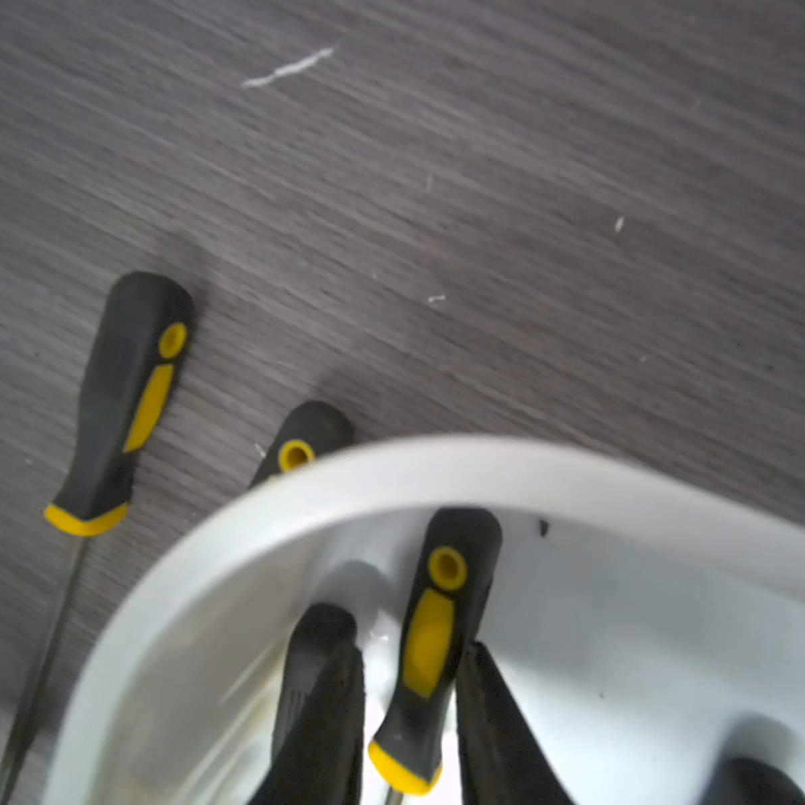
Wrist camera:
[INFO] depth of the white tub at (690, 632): 0.103 meters
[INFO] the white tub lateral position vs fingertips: 0.061 meters to the right
